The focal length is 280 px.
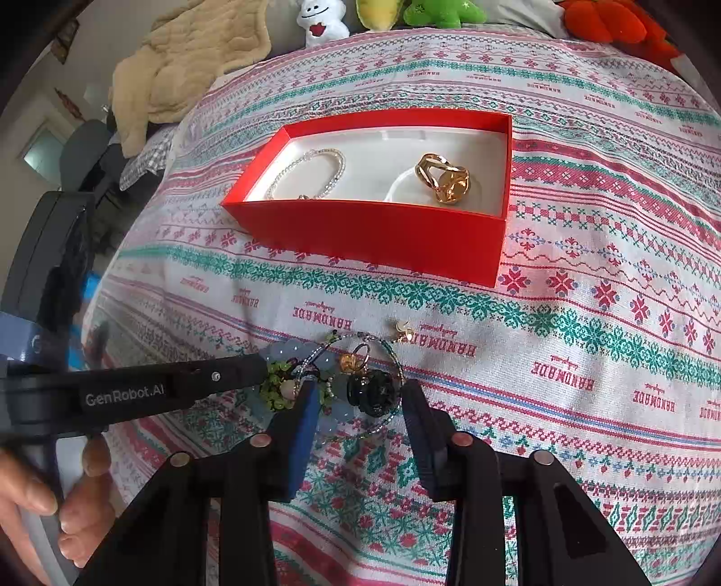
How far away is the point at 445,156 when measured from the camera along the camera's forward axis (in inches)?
5.57

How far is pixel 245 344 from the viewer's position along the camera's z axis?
0.18 meters

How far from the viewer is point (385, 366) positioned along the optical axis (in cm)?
14.7

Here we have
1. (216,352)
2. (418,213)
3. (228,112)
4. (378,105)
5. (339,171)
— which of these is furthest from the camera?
(228,112)

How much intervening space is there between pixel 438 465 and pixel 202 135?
67.0 cm

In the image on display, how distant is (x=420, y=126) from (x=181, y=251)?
0.25 meters

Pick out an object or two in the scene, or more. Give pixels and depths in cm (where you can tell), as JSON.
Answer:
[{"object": "black ring", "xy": [372, 392]}, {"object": "red cardboard box", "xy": [374, 235], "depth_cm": 14.2}]

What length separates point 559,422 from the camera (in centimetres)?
10.6

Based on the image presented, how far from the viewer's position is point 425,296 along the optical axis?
0.482ft

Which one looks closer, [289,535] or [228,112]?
[289,535]

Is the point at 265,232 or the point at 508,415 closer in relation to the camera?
the point at 508,415

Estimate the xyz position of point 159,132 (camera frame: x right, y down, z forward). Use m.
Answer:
(-0.766, -0.699, 0.660)

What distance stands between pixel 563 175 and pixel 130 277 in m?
0.50

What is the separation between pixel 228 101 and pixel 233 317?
1.686ft

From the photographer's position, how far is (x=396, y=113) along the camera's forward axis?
150mm

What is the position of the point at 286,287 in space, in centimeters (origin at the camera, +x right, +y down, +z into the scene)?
(-5.1, -2.0, 18.2)

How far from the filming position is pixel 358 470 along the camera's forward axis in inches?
4.97

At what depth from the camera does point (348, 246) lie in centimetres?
16.5
